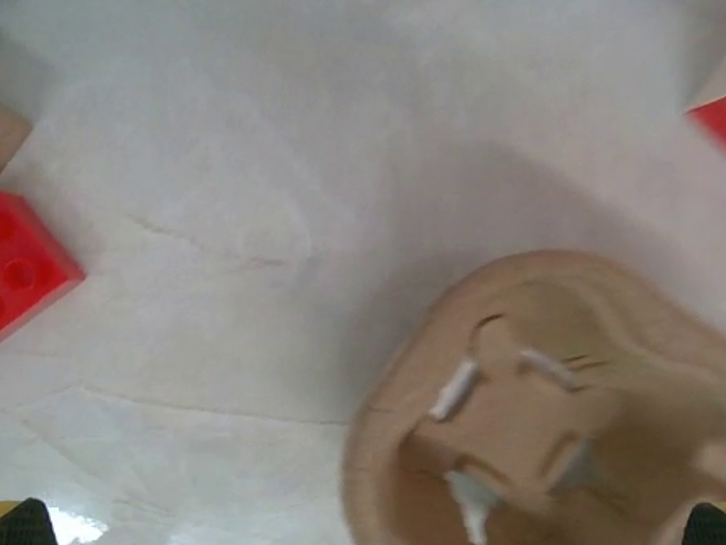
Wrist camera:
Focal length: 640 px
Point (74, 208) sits one hundred ninety-two millimetres from the camera.
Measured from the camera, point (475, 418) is two hundred eight millimetres away.
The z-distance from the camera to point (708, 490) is one hundred seventy-eight millimetres.
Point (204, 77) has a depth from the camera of one hundred ninety-seven millimetres.
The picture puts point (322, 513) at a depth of two hundred four millimetres.
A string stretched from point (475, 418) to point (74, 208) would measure one hundred forty-one millimetres.
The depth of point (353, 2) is two hundred four millimetres.
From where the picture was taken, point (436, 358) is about one hundred sixty-five millimetres away.
